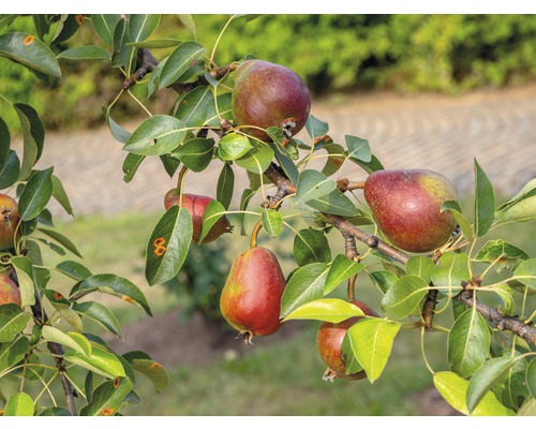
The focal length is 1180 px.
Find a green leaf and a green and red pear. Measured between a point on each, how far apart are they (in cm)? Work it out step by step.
Green leaf: pixel (168, 246), depth: about 100.5 cm
Green and red pear: pixel (412, 207), depth: about 95.1 cm
Offset across the image: about 20.3 cm
Depth offset = 100.5 - 95.1 = 5.4 cm
Total distance = sqrt(offset across the image^2 + depth offset^2) = sqrt(20.3^2 + 5.4^2) = 21.0 cm
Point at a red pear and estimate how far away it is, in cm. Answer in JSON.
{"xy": [253, 293], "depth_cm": 98.6}
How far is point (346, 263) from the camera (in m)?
0.932
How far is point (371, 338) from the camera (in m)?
0.886
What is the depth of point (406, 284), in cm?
90.3
